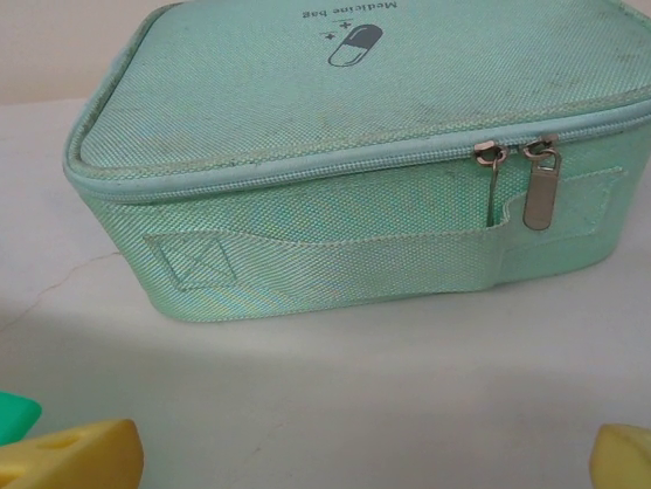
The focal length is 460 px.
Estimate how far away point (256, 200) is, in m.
0.170
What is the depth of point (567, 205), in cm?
18.5
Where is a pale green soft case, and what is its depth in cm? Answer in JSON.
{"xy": [272, 155], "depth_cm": 16.3}
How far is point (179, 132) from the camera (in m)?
0.183
